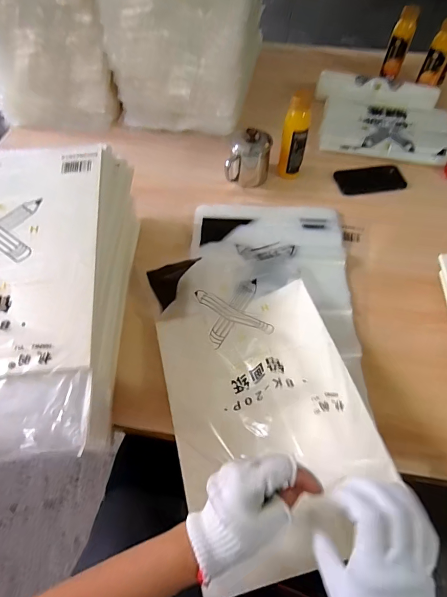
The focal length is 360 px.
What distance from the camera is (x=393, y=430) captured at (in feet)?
1.948

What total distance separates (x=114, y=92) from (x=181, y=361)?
2.220 ft

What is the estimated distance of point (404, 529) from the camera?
30.3 centimetres

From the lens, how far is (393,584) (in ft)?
0.944

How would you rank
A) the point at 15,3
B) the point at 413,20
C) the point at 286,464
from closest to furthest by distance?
the point at 286,464, the point at 15,3, the point at 413,20

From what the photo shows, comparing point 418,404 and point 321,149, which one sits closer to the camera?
point 418,404

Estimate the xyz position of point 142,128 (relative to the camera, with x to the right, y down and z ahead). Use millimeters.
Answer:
(-197, -414, 879)

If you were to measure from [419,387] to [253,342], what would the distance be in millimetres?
296

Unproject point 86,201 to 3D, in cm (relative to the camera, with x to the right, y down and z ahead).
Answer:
(-19.4, -13.6, 50.7)

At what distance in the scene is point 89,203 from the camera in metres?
0.506

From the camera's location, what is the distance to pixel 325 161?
81.8 cm

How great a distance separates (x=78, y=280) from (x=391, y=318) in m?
0.529

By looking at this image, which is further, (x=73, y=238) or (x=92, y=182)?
(x=92, y=182)

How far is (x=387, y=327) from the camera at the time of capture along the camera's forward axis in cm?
64.9

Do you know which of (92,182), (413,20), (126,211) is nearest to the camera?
(92,182)

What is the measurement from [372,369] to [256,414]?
29.5cm

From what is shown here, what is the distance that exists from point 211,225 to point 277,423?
407mm

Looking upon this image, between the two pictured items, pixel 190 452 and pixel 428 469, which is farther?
pixel 428 469

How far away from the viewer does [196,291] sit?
585 mm

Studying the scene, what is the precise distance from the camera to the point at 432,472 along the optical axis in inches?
21.04

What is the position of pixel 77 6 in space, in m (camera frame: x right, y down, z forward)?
(-0.284, -0.568, 0.701)

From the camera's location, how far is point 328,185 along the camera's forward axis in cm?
78.8

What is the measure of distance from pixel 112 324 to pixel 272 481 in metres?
0.330
